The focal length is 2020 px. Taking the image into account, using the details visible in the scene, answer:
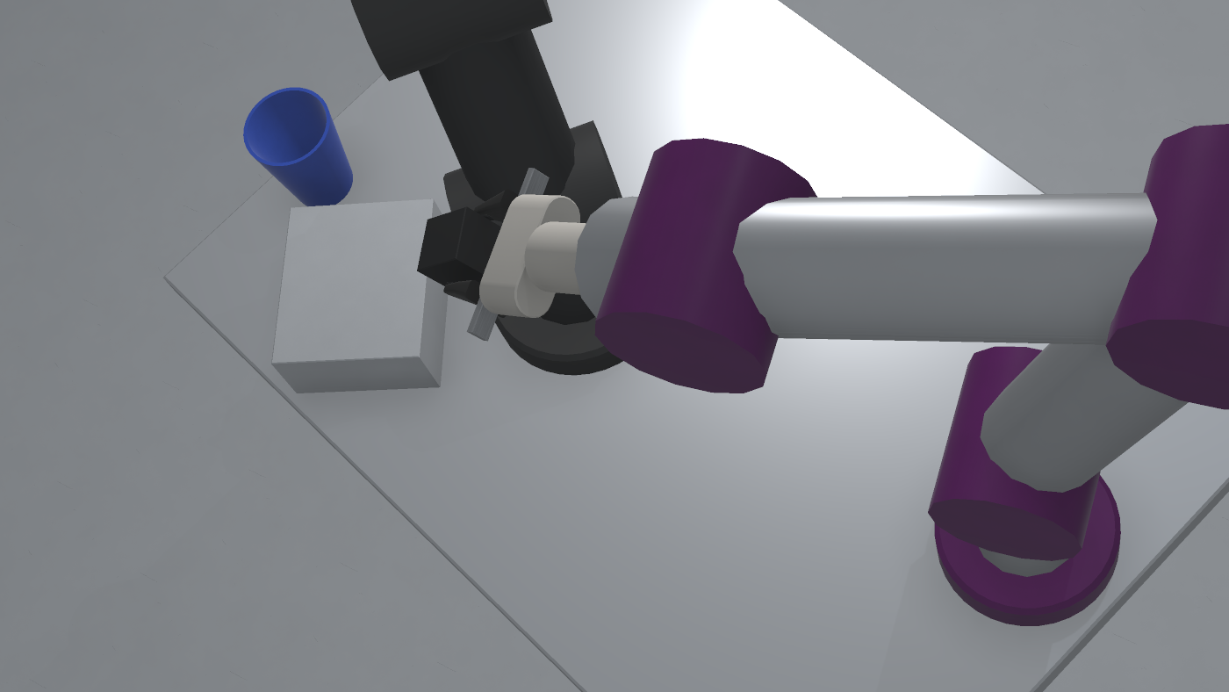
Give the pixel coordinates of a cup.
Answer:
[292,137]

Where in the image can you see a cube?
[457,246]

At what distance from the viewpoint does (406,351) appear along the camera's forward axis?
1571 millimetres

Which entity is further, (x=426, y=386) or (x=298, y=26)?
(x=298, y=26)

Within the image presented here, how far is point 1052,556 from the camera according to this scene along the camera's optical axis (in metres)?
1.317

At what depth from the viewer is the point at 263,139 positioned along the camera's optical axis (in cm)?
167.4

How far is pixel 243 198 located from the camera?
2502 millimetres

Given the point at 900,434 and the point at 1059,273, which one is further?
the point at 900,434

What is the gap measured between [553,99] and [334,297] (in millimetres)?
285

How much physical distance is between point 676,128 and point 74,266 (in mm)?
1105

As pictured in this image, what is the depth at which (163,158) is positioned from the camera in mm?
2551

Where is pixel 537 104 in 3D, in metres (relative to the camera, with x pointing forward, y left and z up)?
(1.410, 0.054, 0.168)

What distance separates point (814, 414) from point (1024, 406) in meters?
0.359

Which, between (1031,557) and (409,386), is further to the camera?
(409,386)

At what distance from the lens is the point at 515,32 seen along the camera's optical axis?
136.0cm

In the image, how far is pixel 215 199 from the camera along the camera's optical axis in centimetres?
250.9

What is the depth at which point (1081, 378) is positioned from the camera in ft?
3.652

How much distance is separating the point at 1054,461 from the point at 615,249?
30.0 cm

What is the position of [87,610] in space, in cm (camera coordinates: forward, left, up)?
(230.9, 60.3, -30.3)
